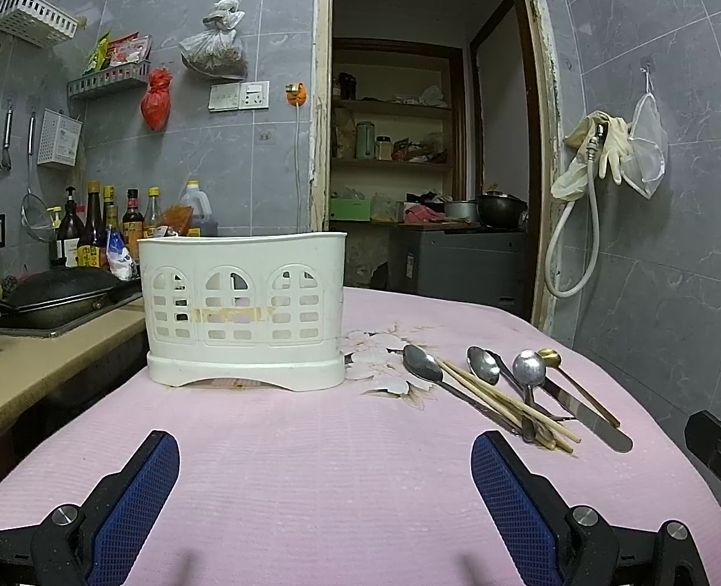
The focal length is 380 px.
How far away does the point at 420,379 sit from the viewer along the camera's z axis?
0.349 m

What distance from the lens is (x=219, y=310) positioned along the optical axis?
29.0 cm

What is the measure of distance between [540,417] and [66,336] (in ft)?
1.772

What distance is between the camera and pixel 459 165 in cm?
217.3

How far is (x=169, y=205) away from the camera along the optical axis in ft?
3.183

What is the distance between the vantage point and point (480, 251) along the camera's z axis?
143.1 centimetres

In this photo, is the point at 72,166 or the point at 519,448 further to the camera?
the point at 72,166

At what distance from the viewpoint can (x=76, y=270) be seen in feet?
1.890

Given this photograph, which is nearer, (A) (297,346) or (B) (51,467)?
(B) (51,467)

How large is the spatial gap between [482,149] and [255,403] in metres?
2.122

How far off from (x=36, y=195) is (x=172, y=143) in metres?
0.422

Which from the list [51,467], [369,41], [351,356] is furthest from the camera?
[369,41]

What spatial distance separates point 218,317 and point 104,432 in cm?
13.0

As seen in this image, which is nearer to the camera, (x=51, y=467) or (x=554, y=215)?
(x=51, y=467)

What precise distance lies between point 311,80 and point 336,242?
2.802 feet

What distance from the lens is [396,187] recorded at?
230.9 centimetres

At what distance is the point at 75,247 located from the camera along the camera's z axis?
2.498 ft

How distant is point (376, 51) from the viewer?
6.758ft

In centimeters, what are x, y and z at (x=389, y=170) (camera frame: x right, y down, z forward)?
(19.2, -76.5, 228.8)

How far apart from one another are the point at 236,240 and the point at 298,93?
2.718 feet

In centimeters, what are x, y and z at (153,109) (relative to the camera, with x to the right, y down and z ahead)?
(-55.1, -52.7, 84.8)

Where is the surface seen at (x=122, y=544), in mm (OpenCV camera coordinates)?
(-54, 57, 60)

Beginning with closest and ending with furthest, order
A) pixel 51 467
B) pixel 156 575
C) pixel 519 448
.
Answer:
pixel 156 575 → pixel 51 467 → pixel 519 448
